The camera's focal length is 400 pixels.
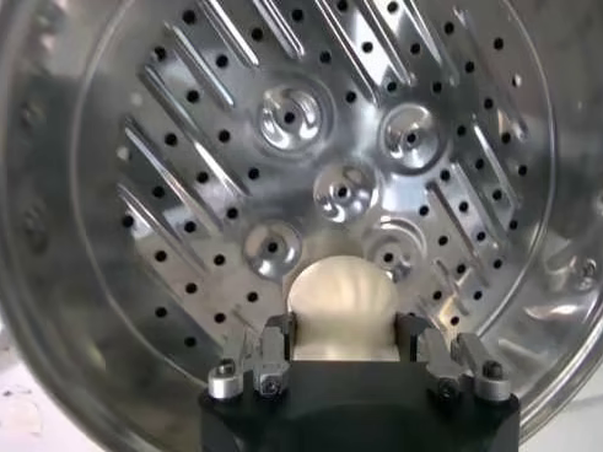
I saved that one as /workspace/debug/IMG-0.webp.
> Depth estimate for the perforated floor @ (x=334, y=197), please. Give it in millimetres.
231
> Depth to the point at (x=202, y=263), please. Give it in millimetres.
230
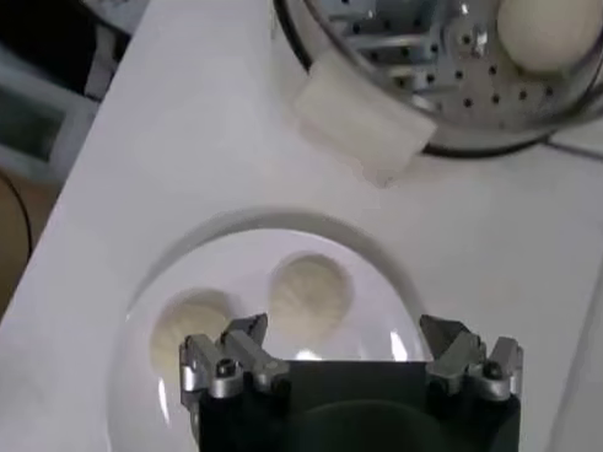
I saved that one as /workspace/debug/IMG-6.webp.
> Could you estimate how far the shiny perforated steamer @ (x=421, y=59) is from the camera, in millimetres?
302
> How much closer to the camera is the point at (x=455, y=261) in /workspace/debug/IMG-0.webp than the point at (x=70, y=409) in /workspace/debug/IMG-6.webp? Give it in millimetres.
148
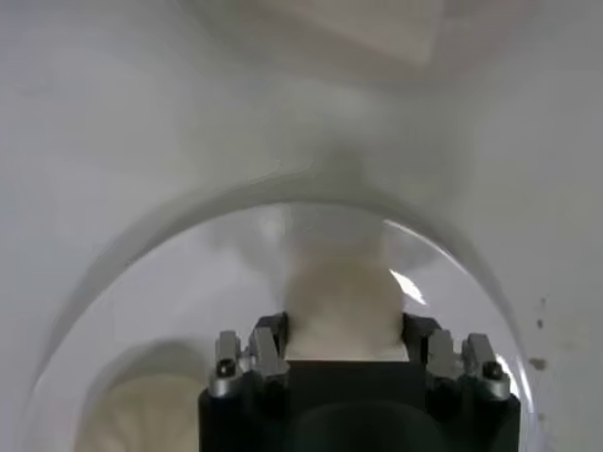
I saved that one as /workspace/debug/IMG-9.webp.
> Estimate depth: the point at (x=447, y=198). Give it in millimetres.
286
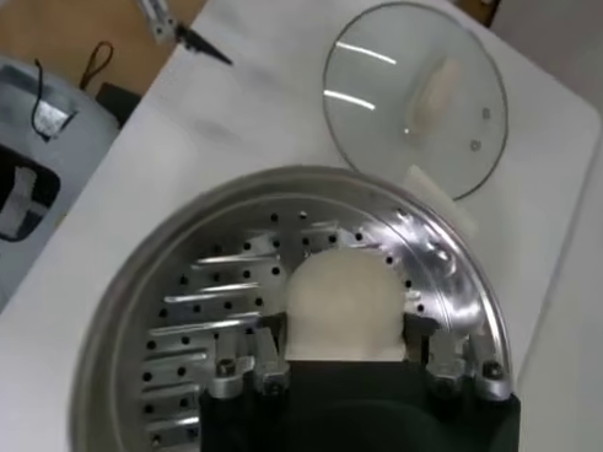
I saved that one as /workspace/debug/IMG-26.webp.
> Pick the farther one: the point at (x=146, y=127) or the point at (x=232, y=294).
point at (x=146, y=127)
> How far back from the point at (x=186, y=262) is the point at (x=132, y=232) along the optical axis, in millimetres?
139
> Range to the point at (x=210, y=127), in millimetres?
489
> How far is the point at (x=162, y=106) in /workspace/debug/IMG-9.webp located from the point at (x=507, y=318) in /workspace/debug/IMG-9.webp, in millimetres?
283
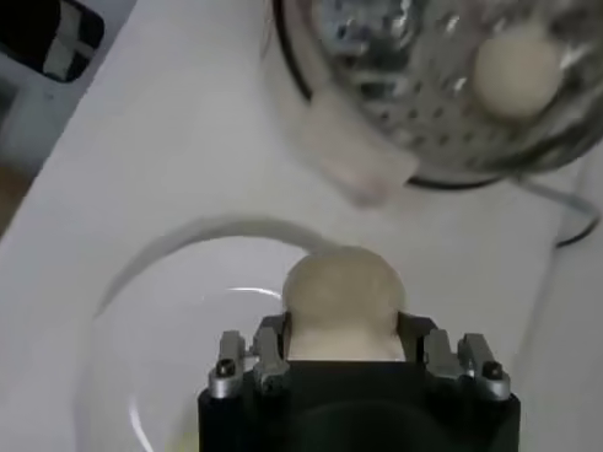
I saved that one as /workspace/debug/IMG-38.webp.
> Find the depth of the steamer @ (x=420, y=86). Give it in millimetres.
334
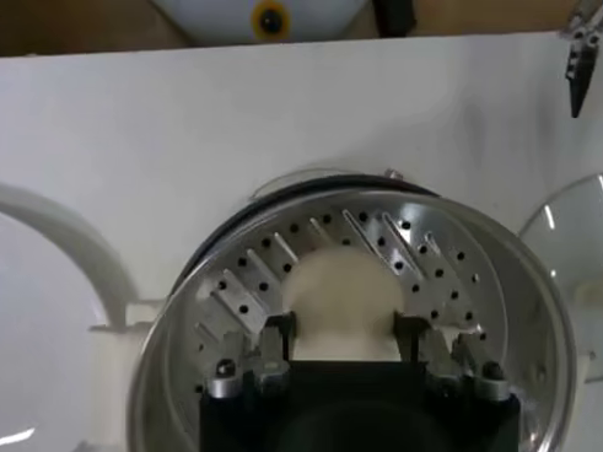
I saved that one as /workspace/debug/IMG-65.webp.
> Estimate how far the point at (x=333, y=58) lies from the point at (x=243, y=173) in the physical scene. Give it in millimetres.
152
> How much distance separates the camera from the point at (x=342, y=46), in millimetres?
413
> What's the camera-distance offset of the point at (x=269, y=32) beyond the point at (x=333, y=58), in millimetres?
441
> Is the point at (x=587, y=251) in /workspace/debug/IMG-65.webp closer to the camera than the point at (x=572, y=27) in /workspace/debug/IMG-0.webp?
No.
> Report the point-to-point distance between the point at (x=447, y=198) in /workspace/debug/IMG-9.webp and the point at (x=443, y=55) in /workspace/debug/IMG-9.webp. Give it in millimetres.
106
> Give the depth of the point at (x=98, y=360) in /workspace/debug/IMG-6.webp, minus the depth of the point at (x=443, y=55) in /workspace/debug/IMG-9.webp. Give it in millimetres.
115
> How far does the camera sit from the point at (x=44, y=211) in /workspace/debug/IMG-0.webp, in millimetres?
174
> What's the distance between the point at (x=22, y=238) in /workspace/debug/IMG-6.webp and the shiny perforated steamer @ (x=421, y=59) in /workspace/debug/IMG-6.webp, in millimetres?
1047
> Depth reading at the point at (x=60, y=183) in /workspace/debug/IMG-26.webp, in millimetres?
907
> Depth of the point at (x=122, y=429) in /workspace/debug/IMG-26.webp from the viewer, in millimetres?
288
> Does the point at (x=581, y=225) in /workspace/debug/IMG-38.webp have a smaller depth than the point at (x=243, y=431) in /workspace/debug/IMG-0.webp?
No.
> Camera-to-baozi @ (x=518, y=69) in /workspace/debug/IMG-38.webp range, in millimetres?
307
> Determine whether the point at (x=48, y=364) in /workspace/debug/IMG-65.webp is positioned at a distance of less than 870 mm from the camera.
Yes.
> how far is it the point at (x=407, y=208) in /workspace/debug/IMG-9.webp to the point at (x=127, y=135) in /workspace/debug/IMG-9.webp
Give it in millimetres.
190
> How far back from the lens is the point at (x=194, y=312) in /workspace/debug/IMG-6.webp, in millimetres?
400
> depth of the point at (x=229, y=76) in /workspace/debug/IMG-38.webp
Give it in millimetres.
445
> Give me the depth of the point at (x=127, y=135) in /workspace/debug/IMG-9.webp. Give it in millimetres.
258
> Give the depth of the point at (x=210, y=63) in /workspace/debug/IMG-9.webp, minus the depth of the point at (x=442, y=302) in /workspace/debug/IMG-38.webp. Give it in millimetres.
-223
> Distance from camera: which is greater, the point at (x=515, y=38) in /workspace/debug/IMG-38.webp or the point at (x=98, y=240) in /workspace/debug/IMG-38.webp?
point at (x=98, y=240) in /workspace/debug/IMG-38.webp
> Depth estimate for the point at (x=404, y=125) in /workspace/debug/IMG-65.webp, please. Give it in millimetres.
433
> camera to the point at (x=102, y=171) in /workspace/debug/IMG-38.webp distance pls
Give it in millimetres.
416
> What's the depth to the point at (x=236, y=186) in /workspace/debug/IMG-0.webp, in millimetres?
222
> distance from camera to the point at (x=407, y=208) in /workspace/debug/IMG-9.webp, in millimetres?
281
